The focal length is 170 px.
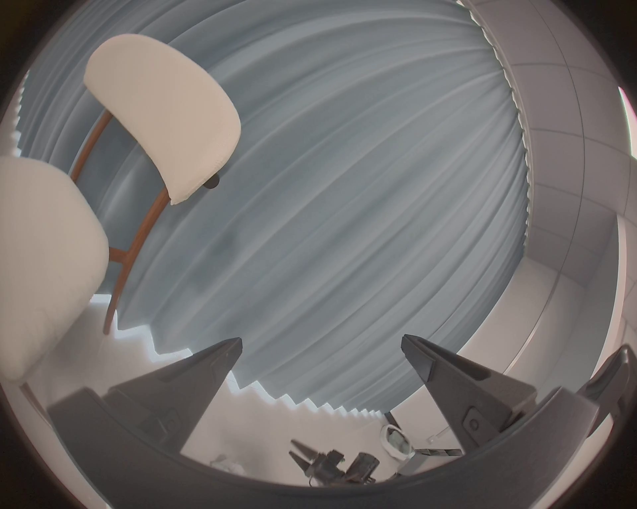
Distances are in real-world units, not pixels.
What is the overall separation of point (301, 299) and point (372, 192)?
0.42 meters

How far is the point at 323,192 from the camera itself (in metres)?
0.48

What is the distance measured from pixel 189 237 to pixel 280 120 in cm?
40.6

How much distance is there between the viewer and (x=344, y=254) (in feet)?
1.75

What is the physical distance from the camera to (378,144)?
465 mm

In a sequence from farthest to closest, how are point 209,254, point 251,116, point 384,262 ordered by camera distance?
point 384,262 > point 209,254 > point 251,116

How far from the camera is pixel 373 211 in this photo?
1.749ft

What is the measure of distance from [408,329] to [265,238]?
88.9 centimetres

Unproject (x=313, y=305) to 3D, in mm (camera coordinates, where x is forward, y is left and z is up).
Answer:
(659, 20, -198)

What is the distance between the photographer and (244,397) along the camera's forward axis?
0.66m

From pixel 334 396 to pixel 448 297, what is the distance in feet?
3.12

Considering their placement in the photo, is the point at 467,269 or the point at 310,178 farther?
the point at 467,269

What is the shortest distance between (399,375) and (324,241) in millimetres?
1250

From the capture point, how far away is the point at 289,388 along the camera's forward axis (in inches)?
30.52

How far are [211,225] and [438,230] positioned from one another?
2.751 ft

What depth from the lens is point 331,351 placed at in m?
0.74

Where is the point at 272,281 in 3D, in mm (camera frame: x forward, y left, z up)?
(551, 150, -88)

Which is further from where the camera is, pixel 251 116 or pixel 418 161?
pixel 418 161

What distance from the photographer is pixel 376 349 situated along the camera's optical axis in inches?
32.46

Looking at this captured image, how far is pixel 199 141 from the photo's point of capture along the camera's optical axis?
19.1 cm

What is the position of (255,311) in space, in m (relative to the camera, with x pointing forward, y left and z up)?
(0.572, 0.222, -0.201)

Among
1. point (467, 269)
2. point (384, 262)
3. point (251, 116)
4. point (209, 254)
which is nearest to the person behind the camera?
point (251, 116)

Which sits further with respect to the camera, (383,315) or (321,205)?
(383,315)
